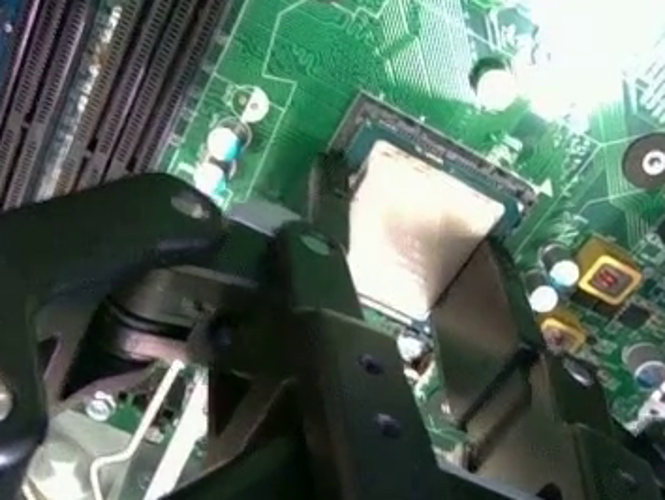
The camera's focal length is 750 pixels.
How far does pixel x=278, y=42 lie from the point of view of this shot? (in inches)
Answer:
5.6
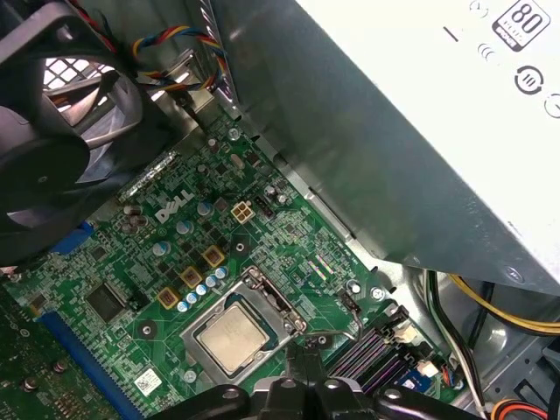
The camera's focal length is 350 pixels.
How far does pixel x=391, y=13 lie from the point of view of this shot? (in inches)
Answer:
3.0
